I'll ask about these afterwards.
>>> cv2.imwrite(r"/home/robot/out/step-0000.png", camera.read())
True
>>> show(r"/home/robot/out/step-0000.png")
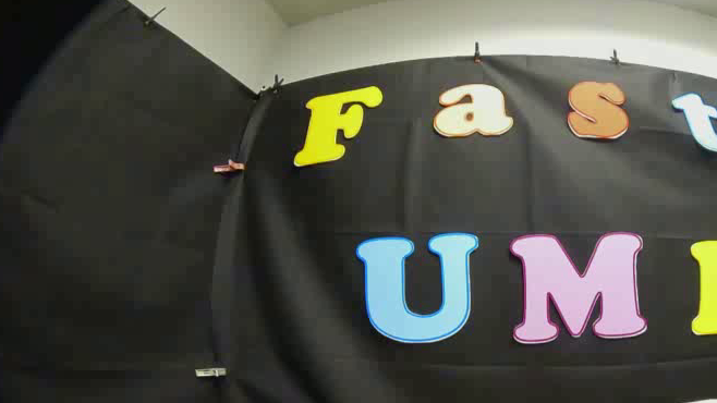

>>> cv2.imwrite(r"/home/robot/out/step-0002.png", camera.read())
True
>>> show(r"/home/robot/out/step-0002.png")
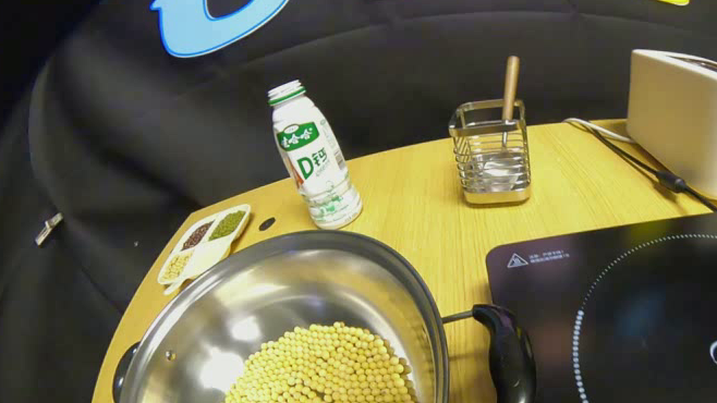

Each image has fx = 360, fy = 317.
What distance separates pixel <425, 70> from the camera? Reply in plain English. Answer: Close to 63.0cm.
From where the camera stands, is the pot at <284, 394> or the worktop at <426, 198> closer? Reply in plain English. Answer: The pot is closer to the camera.
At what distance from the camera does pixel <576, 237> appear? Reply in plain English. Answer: 19.9cm from the camera.
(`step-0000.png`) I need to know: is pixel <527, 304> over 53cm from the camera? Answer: Yes
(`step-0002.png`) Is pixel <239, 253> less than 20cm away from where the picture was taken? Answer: No
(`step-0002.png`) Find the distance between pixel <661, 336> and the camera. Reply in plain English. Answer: I'd say 11.2cm.
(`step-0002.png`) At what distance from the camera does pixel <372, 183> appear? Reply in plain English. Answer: Its depth is about 52.3cm.
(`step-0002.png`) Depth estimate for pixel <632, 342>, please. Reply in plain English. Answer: About 11.9cm.
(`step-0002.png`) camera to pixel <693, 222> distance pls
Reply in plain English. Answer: Looks like 16.4cm.
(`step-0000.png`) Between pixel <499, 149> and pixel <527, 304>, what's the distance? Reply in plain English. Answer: ~51.9cm
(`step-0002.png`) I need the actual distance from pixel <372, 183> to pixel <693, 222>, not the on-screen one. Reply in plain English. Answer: Roughly 41.9cm.
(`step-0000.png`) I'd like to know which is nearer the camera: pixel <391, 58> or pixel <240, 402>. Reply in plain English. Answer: Pixel <240, 402> is nearer the lens.
